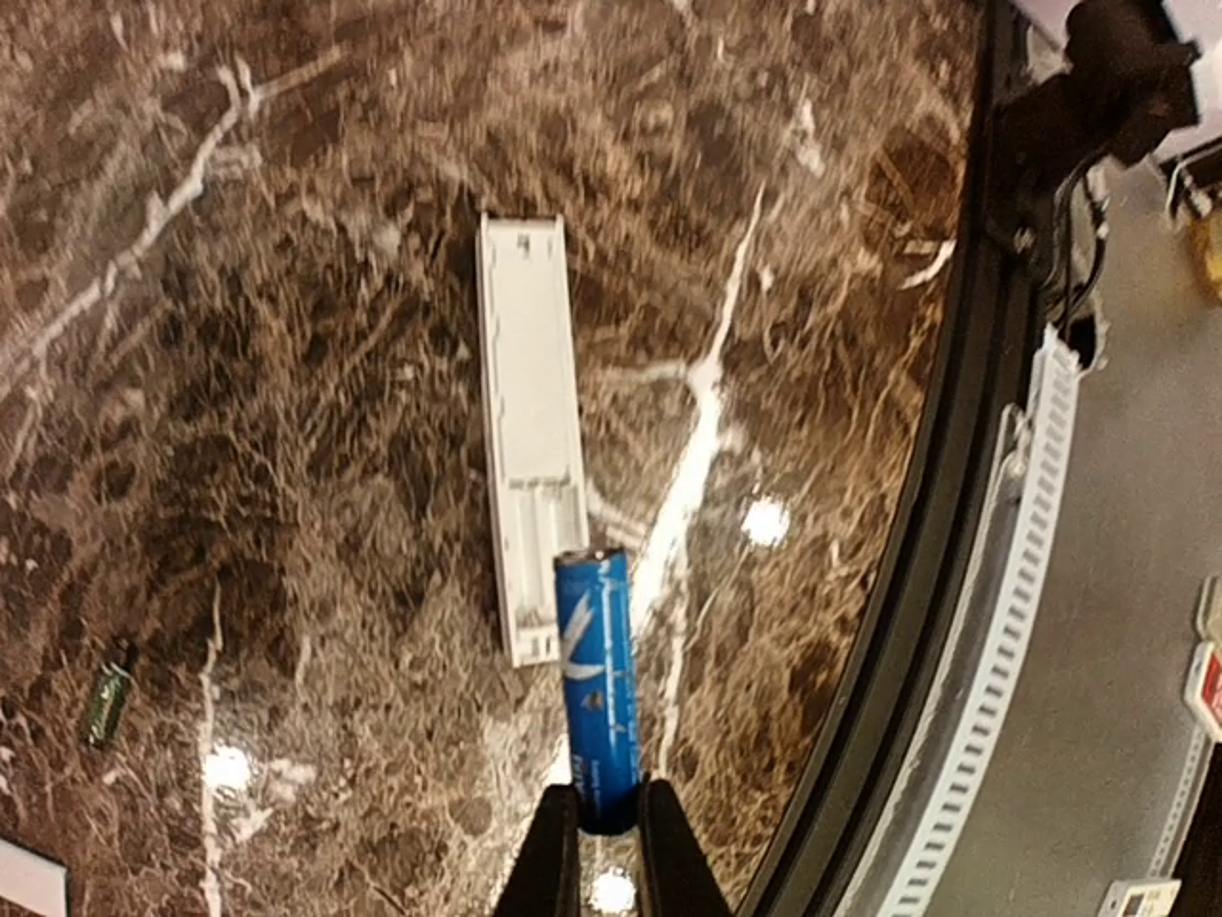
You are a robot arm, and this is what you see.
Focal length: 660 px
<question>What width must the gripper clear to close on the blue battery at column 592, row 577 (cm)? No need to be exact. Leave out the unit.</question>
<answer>1</answer>
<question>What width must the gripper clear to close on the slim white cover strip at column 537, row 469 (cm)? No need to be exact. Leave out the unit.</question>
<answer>3</answer>
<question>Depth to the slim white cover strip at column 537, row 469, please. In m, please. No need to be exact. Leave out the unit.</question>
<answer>0.21</answer>
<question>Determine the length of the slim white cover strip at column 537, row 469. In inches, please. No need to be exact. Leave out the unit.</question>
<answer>6</answer>
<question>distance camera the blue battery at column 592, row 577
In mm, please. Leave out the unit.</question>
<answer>84</answer>
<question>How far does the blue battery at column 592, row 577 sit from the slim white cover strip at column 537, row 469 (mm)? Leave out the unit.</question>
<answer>128</answer>
